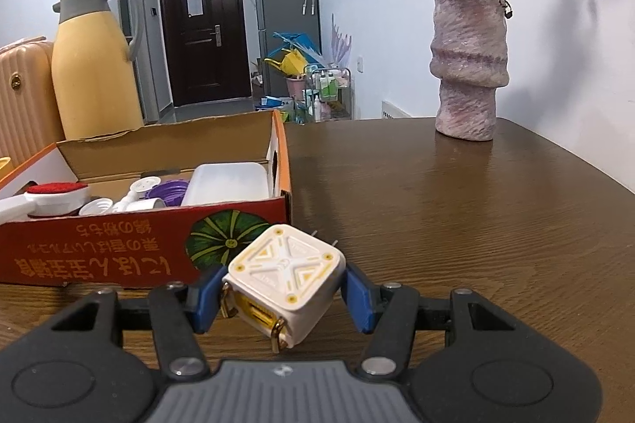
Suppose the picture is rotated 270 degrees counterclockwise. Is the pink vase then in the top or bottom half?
Bottom.
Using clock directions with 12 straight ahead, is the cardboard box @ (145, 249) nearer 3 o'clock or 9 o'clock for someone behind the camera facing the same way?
9 o'clock.
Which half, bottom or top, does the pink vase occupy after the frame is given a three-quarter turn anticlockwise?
Bottom.
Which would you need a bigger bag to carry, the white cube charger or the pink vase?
The pink vase.
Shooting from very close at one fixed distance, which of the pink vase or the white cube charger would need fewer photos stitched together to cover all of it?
The white cube charger.
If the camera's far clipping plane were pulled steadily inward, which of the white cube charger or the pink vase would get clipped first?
The pink vase.
